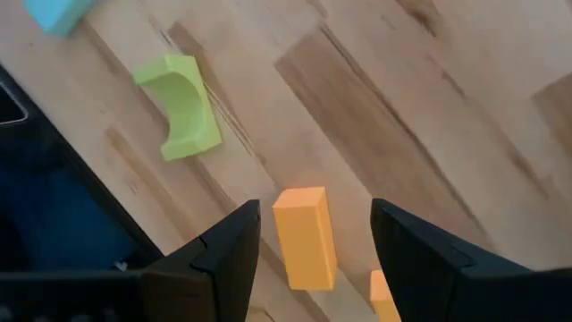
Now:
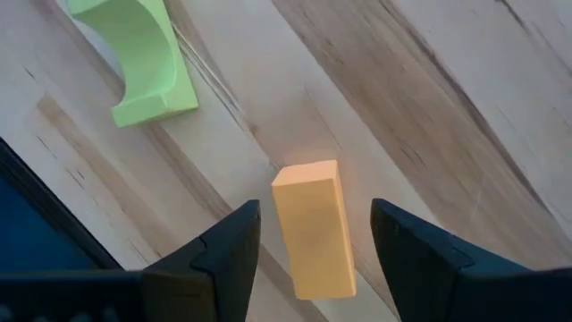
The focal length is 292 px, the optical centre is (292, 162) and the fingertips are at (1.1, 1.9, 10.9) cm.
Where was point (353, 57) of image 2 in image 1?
[336, 111]
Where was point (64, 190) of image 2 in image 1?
[123, 196]
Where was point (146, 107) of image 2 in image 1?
[184, 148]
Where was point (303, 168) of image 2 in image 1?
[299, 191]
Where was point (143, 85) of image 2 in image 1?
[182, 129]
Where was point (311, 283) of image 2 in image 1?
[299, 278]
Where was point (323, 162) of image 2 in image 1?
[314, 187]
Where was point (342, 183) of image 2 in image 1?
[328, 203]
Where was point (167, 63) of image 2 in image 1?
[199, 114]
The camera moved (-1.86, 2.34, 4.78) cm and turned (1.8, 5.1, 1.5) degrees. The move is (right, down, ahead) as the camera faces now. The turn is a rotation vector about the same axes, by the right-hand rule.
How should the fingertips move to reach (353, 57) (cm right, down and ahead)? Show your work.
Match in image 1: (336, 111)
Lens distortion: small
Without the rotation = (336, 111) rotated by (-1.8, -5.1, -1.5) degrees = (308, 120)
Shift in y = 120 - 57 = 63 px
Pixels from centre = 120 - 162 = -42 px
Depth = (focal length × move down - pixels from centre × move ahead) / shift = (292 × 2.34 - (-42) × 4.78) / 63 = (683.28 - (-200.76)) / 63 = 884.04 / 63 = 14.0 cm
Right of the camera = (x - centre x) × depth / focal length = (353 - 292) × 14.0 / 292 = 2.9 cm
Down from the camera = (y - centre y) × depth / focal length = (57 - 162) × 14.0 / 292 = -5.0 cm
Offset = (right, down, depth) - fingertips = (2.9, -5.0, 14.0) - (1.1, 1.9, 10.9) = (1.8, -6.9, 3.1) cm
Would the fingertips close on that exact spot? no
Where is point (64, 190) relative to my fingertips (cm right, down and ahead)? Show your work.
Match in image 1: (123, 196)
Lens distortion: small
Without the rotation = (123, 196) rotated by (-1.8, -5.1, -1.5) degrees = (87, 213)
Shift in x = 87 - 64 = 23 px
Pixels from centre = 87 - 292 = -205 px
Depth = (focal length × move right - pixels from centre × move ahead) / shift = (292 × (-1.86) - (-205) × 4.78) / 23 = (-543.12 - (-979.9)) / 23 = 436.78 / 23 = 19.0 cm
Right of the camera ≈ -15.0 cm
Down from the camera ≈ 1.8 cm
Offset = (right, down, depth) - fingertips = (-15.0, 1.8, 19.0) - (1.1, 1.9, 10.9) = (-16.1, -0.1, 8.1) cm
Would the fingertips close on that exact spot? no
